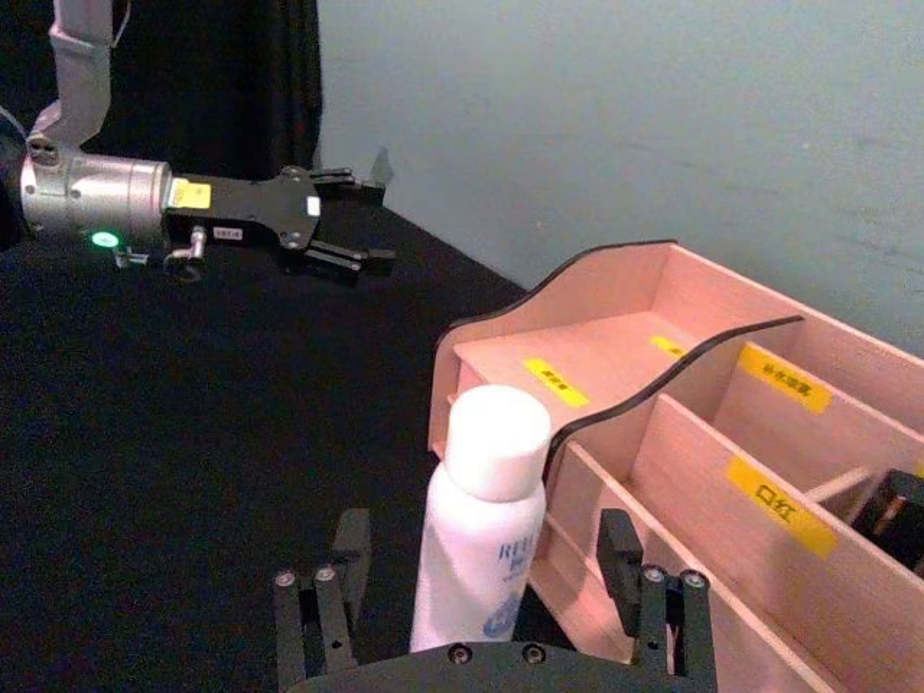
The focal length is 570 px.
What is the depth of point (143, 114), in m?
0.846
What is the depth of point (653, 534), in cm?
22.9
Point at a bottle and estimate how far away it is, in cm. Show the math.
Pixel: (485, 494)
Edge pixels: (426, 514), (541, 529)
Size in pixels = sqrt((541 - 426)**2 + (529 - 514)**2) = 116 px
Physical size ~ 4.1 cm
Distance = focal length * physical size / size in pixels = 570 * 4.1 / 116 = 20.1 cm
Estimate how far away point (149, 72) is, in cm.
82.4
